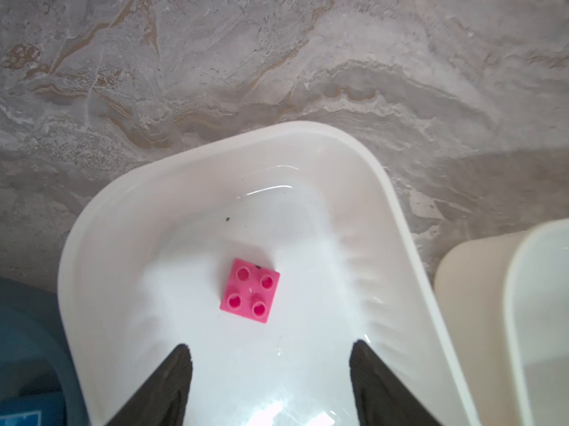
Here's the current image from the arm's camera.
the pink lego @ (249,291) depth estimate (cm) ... 15.4
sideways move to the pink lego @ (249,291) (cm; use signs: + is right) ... -1.1
